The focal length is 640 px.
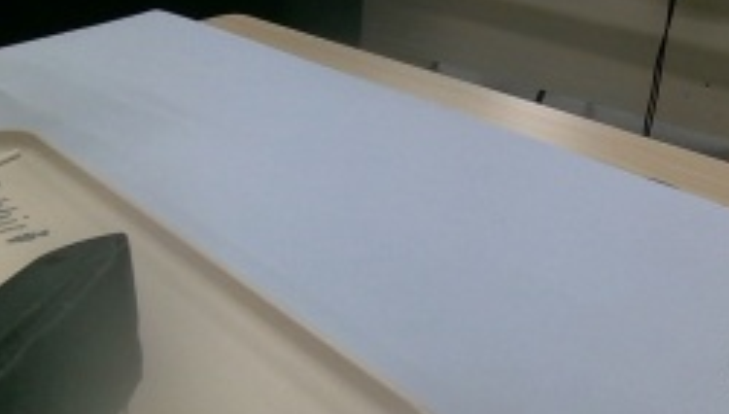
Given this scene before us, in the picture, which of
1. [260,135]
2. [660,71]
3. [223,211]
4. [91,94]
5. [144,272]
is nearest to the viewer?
[144,272]

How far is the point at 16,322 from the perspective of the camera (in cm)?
6.6

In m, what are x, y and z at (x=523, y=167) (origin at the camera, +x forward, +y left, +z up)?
(0.399, -0.101, 0.025)

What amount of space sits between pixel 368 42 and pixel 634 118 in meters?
0.844

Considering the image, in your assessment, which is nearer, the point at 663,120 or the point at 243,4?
the point at 243,4

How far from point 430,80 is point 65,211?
340 millimetres

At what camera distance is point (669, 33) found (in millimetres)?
1405

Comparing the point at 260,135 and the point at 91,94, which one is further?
the point at 91,94

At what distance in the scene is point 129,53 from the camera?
0.581 m

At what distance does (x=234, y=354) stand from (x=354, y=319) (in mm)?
54

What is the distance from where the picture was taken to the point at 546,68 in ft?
5.357

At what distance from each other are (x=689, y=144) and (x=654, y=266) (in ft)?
4.398

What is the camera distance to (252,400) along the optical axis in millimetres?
238

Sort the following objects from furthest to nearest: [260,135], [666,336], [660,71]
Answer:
[660,71]
[260,135]
[666,336]

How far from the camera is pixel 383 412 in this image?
23.1 cm

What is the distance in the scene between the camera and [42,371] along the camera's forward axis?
0.066 metres

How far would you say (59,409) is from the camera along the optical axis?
0.070 metres

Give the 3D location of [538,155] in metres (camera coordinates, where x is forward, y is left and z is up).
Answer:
(0.412, -0.114, 0.033)

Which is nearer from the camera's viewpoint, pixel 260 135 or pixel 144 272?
pixel 144 272

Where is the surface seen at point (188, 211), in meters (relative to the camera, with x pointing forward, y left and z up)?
(0.356, 0.098, -0.002)

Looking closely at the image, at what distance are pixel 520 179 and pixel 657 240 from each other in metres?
0.088

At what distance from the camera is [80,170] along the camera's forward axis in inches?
14.71

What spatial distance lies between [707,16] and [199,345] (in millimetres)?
1420
